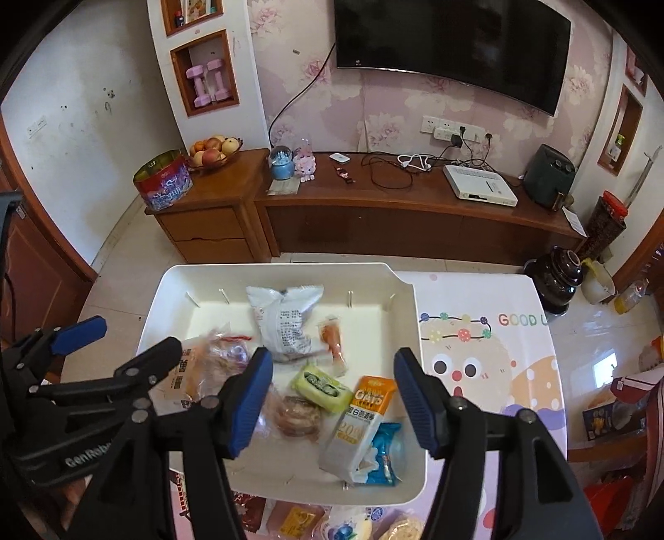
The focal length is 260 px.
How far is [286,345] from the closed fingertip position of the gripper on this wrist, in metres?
0.149

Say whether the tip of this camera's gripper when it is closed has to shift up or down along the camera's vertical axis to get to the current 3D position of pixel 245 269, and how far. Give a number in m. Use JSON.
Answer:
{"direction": "up", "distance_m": 0.056}

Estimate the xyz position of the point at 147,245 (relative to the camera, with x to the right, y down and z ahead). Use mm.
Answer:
(-1304, -284, 1415)

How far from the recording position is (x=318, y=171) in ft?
3.507

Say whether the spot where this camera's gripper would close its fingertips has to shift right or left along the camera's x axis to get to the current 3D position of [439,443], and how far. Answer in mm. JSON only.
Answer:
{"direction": "right", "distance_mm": 31}

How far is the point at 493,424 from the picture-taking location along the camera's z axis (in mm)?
62

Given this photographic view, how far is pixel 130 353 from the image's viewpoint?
982 millimetres

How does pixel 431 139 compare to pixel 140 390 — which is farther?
pixel 431 139

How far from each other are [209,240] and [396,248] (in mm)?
861

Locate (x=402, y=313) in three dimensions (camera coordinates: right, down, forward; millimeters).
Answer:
(80, 32, 283)

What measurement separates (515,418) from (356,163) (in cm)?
121.4

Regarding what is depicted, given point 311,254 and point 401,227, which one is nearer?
point 401,227

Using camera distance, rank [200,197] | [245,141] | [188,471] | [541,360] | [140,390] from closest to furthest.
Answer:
[188,471] < [140,390] < [541,360] < [200,197] < [245,141]

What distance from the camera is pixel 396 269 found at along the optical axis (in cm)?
120.0

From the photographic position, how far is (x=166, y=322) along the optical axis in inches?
11.11

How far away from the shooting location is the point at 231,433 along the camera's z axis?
6.3cm

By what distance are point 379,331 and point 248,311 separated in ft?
0.603

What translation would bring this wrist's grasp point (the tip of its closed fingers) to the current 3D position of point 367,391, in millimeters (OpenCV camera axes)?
(37, 79, 131)

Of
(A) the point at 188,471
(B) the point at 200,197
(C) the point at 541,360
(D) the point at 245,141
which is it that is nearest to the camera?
(A) the point at 188,471

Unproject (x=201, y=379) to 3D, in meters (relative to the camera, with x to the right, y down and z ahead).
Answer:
(-0.143, 0.101, 0.235)

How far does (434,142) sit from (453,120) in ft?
0.525

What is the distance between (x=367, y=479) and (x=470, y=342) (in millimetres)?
222

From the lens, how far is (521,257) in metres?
1.103

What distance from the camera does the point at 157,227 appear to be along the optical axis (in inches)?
59.23

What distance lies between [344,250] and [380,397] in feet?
3.347

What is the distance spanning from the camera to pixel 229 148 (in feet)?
2.895

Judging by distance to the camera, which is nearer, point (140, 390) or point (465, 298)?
point (140, 390)
